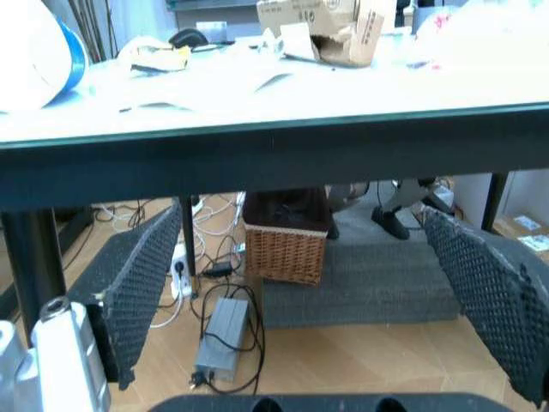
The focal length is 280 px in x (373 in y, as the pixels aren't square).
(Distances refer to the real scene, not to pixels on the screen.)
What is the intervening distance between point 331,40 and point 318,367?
2.778 feet

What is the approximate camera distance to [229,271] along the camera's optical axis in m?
1.331

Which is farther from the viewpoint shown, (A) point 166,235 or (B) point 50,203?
(B) point 50,203

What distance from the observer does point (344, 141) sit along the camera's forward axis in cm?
20.6

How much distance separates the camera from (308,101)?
0.770 feet

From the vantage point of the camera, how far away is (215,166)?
212 millimetres

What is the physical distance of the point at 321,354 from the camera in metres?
1.001

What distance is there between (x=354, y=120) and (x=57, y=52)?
0.302 m

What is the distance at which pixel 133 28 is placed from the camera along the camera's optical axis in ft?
7.701

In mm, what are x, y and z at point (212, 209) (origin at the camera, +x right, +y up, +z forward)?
(-396, -21, 1808)

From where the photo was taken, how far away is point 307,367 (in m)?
0.966

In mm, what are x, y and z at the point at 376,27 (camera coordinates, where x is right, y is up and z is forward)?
(127, 164, 340)

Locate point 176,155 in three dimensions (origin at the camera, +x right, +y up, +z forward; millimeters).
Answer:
(-73, 28, 208)

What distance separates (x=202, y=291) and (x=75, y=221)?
954 mm

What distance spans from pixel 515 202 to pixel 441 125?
1462mm

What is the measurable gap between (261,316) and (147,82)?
2.996 ft

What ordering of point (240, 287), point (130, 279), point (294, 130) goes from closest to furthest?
point (130, 279) → point (294, 130) → point (240, 287)

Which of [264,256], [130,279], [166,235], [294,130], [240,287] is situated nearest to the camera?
[130,279]

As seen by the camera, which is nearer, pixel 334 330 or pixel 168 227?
pixel 168 227

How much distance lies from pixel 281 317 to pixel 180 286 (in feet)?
1.539

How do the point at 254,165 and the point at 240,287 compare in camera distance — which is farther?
the point at 240,287

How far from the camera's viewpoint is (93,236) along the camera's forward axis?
1642 mm

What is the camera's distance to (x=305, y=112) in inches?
8.31
